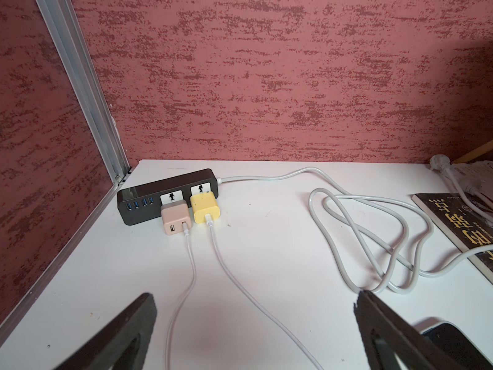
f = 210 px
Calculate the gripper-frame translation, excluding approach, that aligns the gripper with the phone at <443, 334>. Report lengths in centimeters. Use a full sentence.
Depth aside, aligning with the phone at <443, 334> needs a move of 20.4 cm to the right and 14.9 cm down.
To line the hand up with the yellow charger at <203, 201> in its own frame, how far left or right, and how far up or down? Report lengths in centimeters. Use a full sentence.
The gripper should go 8.8 cm to the left and 9.5 cm down.
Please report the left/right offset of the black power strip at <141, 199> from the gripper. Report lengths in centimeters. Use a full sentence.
Measured sideways from the fingers, the position of the black power strip at <141, 199> is 17.7 cm to the left.
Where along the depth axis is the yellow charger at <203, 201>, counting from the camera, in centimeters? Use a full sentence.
The yellow charger at <203, 201> lies at roughly 35.0 cm from the camera.
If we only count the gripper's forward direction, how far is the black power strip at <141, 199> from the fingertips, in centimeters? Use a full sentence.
The fingertips would come level with the black power strip at <141, 199> after a forward move of 21.6 cm.
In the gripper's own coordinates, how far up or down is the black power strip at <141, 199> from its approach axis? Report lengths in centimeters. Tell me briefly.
You'd move 7.9 cm down.
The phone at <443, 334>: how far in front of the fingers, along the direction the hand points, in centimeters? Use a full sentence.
Looking down the gripper's axis, the fingertips are behind the phone at <443, 334> by 6.8 cm.
